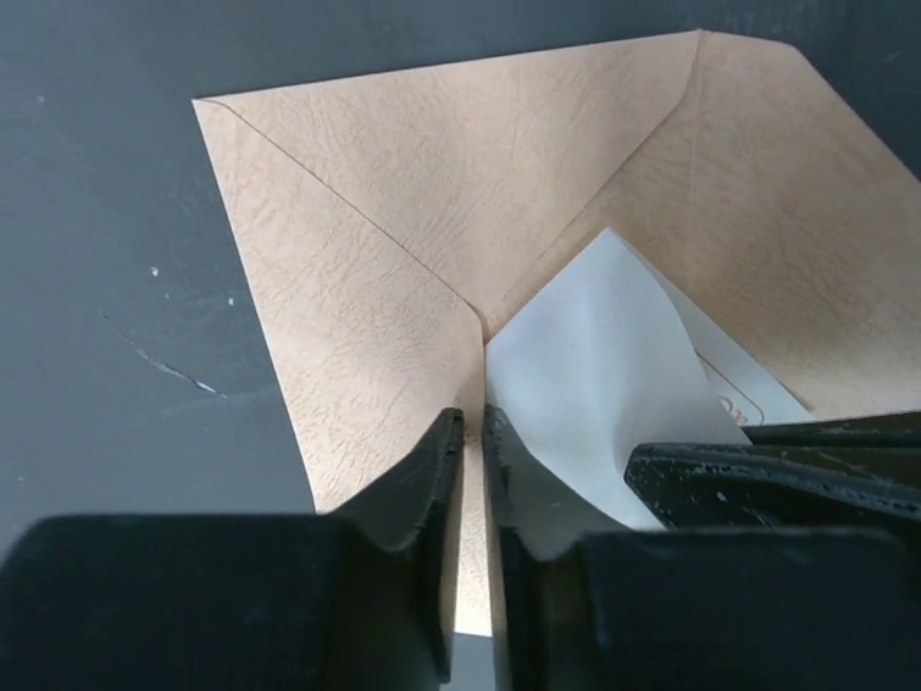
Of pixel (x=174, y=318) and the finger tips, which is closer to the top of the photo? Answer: pixel (x=174, y=318)
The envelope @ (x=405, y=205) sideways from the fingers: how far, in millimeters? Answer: left: 16 mm
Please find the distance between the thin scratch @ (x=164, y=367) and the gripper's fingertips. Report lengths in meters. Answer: 0.091 m
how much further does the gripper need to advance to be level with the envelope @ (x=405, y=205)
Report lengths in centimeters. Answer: 2.9 cm
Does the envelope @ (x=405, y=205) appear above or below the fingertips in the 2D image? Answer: above
